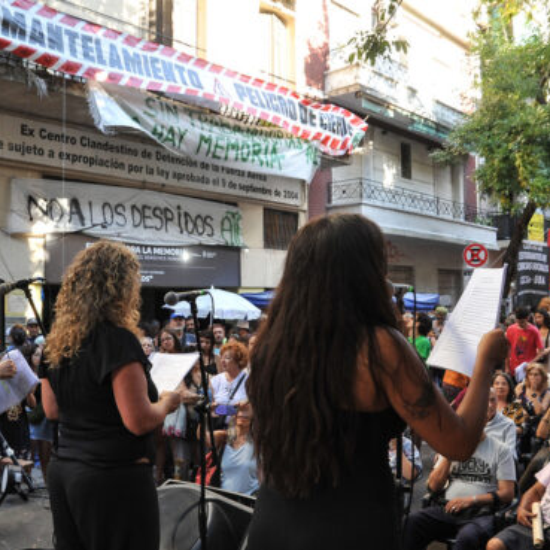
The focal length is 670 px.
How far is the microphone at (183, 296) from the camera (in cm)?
347.7
